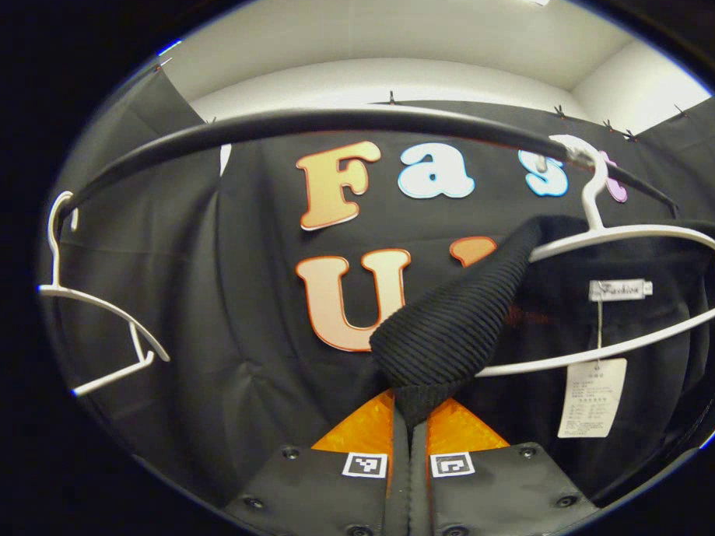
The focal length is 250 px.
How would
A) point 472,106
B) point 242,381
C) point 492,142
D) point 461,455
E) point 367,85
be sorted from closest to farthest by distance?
point 461,455
point 492,142
point 242,381
point 472,106
point 367,85

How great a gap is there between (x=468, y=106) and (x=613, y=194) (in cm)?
71.6

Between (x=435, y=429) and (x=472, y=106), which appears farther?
(x=472, y=106)

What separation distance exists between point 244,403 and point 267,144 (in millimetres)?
1044

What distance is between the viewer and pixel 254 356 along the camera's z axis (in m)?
0.68

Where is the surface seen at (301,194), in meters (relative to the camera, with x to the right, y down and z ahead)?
(-0.188, -0.265, 0.759)

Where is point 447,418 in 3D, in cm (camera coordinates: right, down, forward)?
(3.7, 7.8, 8.8)

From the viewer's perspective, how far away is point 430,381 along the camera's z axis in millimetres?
99

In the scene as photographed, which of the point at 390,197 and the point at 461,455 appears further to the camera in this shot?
the point at 390,197

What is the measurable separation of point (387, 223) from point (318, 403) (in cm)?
68.0

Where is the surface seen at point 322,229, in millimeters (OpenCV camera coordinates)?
(-104, -127, 713)

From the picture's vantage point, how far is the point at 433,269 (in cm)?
61.9

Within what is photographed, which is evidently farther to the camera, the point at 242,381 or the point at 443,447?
the point at 242,381

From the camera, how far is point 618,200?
0.44 meters

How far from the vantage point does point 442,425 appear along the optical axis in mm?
84

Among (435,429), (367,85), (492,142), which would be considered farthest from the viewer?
(367,85)

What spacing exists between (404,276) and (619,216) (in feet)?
2.46

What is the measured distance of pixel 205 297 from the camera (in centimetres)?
64.7

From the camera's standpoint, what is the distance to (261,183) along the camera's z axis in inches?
31.95

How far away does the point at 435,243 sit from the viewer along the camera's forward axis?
62.8cm

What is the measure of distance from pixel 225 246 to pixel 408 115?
798 mm

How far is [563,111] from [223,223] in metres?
1.49

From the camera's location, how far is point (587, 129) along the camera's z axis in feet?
1.70
